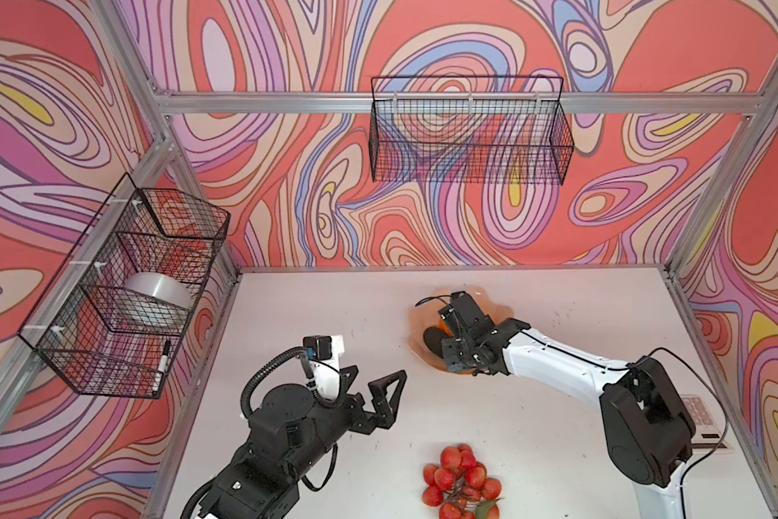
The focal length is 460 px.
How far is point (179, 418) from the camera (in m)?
1.011
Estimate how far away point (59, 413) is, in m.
0.701
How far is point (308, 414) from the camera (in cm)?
52.8
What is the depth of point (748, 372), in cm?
99.5
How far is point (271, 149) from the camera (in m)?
1.022
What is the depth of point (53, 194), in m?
0.687
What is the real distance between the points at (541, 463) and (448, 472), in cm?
20.5
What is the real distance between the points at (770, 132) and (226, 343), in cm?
125.9
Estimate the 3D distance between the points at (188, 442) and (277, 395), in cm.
52.7
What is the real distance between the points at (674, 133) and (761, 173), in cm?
19.4
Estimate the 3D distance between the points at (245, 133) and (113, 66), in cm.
24.2
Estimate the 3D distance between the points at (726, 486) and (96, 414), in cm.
113.5
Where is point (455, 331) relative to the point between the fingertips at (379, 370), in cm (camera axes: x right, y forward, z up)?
12.0, 6.7, 5.8
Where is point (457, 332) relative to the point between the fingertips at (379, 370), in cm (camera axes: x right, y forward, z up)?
12.4, 6.5, 5.6
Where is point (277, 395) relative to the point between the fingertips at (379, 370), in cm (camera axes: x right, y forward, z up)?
-9.6, -18.1, -0.6
